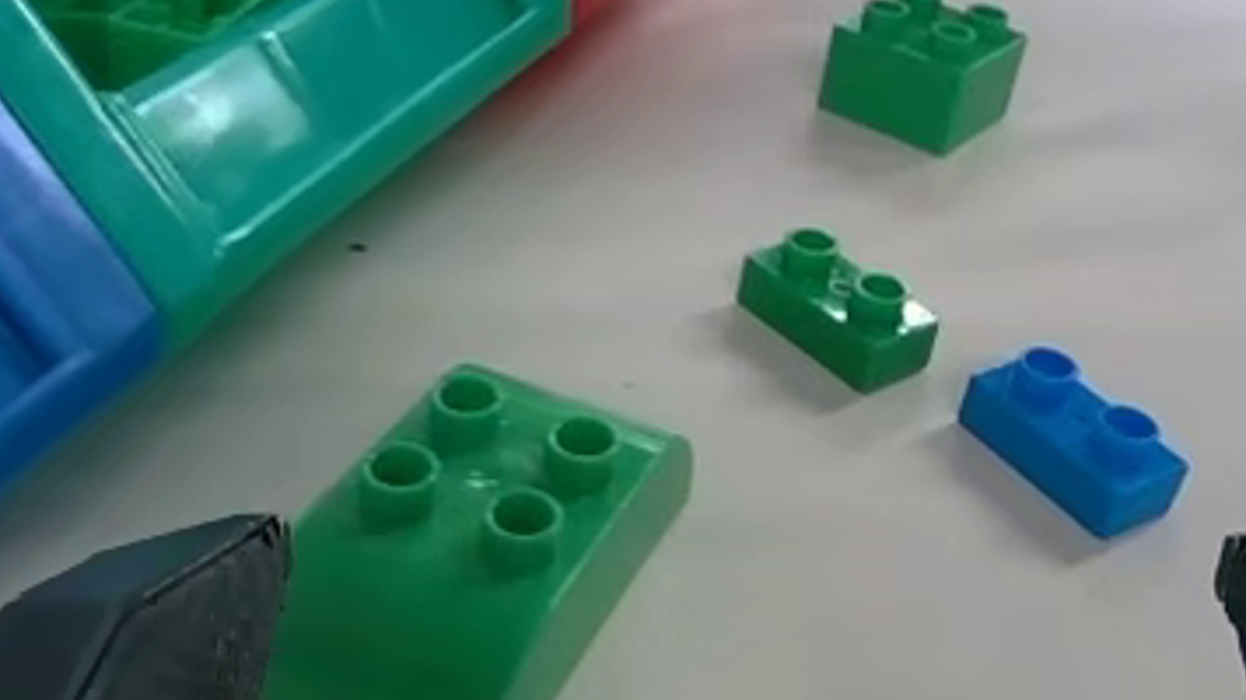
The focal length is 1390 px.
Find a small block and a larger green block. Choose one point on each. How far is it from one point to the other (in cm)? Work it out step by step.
Small block: at (1093, 453), depth: about 19.7 cm
Larger green block: at (470, 558), depth: about 15.4 cm
Gap across the image: about 8.4 cm
Depth gap = 19.7 - 15.4 = 4.3 cm
Total distance = sqrt(gap across the image^2 + depth gap^2) = sqrt(8.4^2 + 4.3^2) = 9.4 cm
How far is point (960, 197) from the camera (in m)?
0.272
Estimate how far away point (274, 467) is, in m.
0.190
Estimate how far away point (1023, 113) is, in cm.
30.6
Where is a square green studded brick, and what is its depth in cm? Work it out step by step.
Position in the image: (838, 306)
Opposite edges: (761, 249), (922, 367)
Size in the image = sqrt((922 - 761)^2 + (367 - 249)^2) = 200 px
Physical size: about 3.4 cm
Distance = focal length * physical size / size in the image = 1390 * 3.4 / 200 = 23.6 cm
